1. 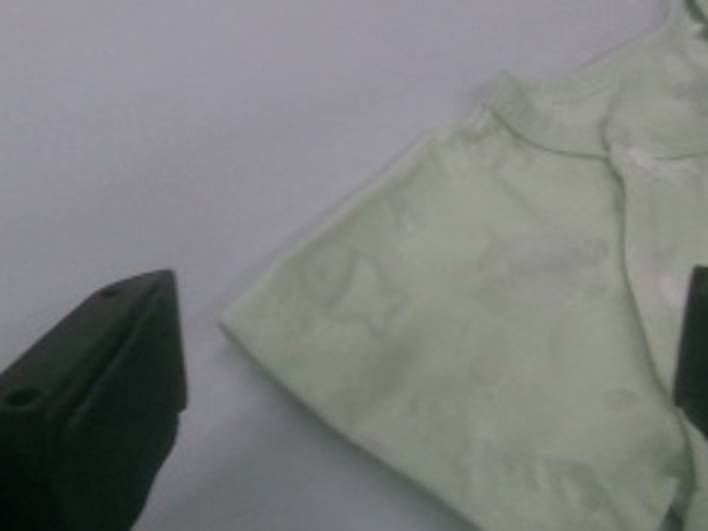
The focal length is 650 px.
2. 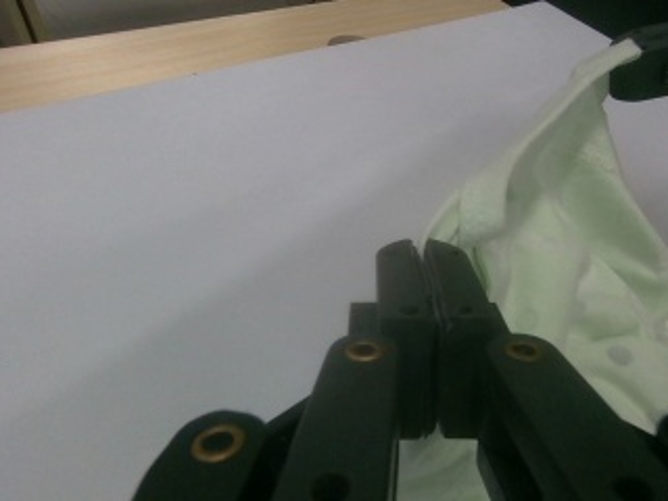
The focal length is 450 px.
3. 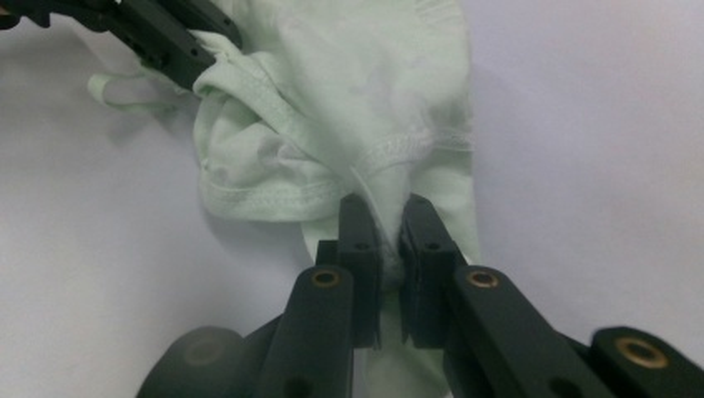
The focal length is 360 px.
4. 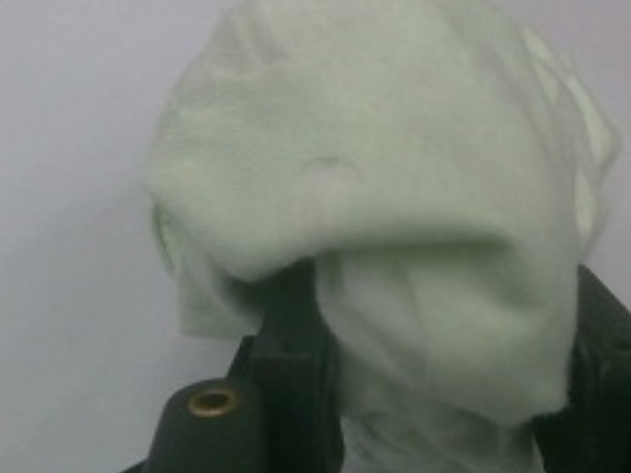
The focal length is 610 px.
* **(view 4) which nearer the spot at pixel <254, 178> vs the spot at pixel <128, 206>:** The spot at pixel <254, 178>.
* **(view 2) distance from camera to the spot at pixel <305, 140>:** 26.2 cm.
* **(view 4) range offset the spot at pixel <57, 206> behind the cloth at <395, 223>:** 9.5 cm.
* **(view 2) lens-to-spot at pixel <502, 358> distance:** 6.7 cm.
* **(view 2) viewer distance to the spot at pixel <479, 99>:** 32.0 cm.
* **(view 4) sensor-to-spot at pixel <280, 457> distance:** 7.5 cm.
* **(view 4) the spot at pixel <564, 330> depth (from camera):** 7.3 cm.
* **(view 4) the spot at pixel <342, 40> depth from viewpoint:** 7.9 cm.
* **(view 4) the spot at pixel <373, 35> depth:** 7.8 cm.
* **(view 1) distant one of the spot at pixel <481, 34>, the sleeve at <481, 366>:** The spot at pixel <481, 34>.
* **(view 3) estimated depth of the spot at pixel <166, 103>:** 17.8 cm.
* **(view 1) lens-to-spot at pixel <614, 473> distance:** 13.3 cm.
